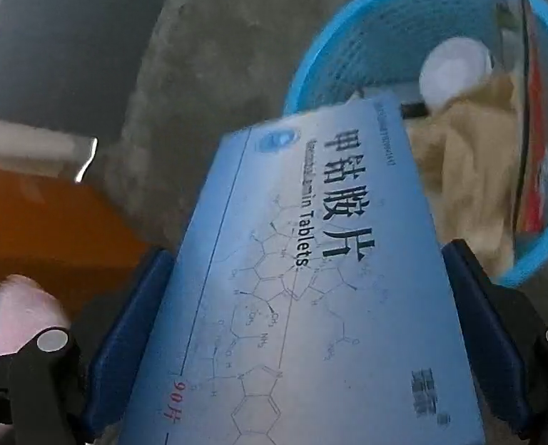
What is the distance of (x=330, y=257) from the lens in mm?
113

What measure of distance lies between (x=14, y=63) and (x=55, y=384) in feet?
3.024

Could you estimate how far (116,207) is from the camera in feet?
3.247

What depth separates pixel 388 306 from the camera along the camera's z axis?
0.096 m

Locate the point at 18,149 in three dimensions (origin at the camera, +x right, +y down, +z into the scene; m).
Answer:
(-0.663, -0.158, 0.980)

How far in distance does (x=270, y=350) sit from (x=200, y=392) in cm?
1.9

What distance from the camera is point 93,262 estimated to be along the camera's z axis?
0.726m

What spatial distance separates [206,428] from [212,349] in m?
0.021

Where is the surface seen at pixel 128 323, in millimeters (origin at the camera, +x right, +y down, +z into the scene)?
(-34, 24, 97)

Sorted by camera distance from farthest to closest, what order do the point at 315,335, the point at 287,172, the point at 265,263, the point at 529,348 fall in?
the point at 287,172 → the point at 265,263 → the point at 315,335 → the point at 529,348

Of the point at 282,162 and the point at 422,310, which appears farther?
the point at 282,162

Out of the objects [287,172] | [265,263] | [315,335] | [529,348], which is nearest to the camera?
[529,348]

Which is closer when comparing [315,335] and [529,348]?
[529,348]

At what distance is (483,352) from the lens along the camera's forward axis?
0.087m

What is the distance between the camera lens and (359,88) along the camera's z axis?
0.347m

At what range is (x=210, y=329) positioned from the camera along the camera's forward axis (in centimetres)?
10.5

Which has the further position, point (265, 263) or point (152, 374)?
point (265, 263)

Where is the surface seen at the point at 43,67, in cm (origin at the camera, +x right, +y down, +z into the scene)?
(-50.6, -30.9, 80.8)

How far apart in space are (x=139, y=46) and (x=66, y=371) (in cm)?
99.1

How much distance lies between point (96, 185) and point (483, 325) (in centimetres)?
111.6

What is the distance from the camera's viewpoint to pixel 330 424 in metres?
0.078

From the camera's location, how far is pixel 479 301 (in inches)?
3.58

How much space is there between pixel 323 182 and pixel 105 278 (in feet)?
2.244
